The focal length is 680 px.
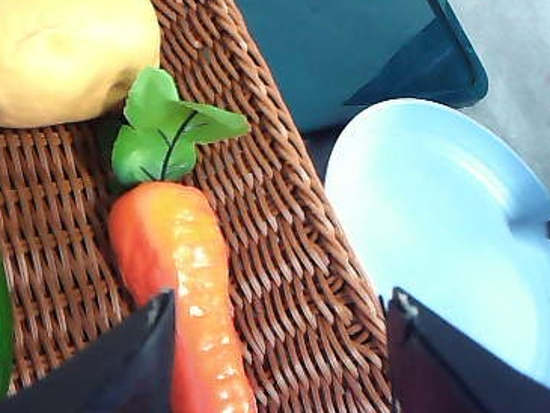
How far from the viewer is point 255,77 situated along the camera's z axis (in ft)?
0.95

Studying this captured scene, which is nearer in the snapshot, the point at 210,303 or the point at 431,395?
the point at 431,395

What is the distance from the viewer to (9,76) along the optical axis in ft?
0.79

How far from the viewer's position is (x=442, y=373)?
0.10 metres

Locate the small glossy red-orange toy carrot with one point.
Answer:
(189, 338)

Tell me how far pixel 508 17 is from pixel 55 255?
440 mm

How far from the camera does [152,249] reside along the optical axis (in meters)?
0.25

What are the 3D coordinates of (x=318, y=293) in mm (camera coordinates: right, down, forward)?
(17, 34, 272)

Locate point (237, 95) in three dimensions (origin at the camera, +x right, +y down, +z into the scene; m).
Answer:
(-0.016, -0.048, 0.292)

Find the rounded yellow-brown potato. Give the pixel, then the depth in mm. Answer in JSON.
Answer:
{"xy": [35, 35], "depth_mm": 238}

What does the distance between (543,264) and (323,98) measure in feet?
0.55

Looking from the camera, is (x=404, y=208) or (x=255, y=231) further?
(x=404, y=208)

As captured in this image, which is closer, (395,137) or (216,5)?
(216,5)

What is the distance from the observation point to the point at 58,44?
0.24m

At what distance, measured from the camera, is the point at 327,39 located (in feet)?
1.38

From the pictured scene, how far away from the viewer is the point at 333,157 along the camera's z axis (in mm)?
350

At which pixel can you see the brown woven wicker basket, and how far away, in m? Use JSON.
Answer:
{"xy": [300, 266], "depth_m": 0.277}

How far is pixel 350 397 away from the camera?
0.858ft

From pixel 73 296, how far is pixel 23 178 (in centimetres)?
5.1

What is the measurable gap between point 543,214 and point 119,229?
11.04 inches
